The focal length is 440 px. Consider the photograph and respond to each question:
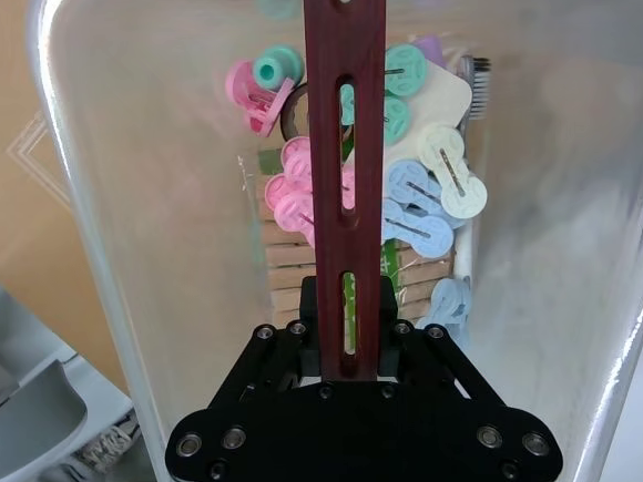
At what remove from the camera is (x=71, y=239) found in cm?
43.6

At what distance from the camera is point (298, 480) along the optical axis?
9.8 cm

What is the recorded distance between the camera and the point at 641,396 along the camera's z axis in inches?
16.22

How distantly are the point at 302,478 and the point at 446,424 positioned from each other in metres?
0.039

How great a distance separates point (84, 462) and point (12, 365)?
555 millimetres

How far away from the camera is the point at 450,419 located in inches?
4.43

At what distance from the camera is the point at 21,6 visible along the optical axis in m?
0.368

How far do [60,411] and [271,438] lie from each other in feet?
1.680

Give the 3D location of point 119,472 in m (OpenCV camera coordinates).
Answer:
(-0.567, 0.649, 1.195)

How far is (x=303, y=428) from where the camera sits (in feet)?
0.363

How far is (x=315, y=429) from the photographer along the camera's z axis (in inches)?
4.34

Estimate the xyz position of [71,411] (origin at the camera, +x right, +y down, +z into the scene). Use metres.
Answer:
(-0.301, 0.206, 0.514)

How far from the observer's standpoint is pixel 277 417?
4.48 inches

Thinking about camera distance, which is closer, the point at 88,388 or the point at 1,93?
the point at 1,93

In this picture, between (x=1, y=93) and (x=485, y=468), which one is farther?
(x=1, y=93)

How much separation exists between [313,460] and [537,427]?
0.189 feet

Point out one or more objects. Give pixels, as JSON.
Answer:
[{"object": "handle", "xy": [342, 144]}]

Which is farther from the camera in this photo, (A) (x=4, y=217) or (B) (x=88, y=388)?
(B) (x=88, y=388)
